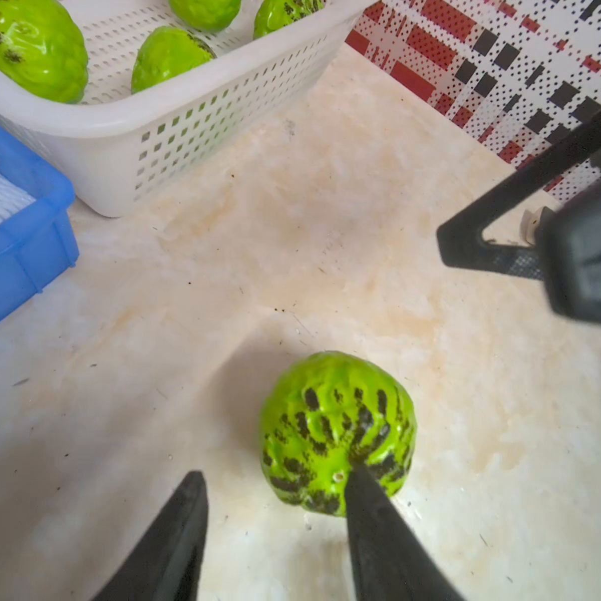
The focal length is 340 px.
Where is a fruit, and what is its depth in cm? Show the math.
Pixel: (338, 418)
Endpoints: (260, 420), (414, 447)
Size in pixels = sqrt((414 - 260)^2 + (447 - 420)^2) = 156 px
Real size ≈ 6.7 cm
Depth = focal length * real size / size in pixels = 340 * 6.7 / 156 = 14.6 cm
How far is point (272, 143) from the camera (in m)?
0.312
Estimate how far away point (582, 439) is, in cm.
25.2
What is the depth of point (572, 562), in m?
0.208
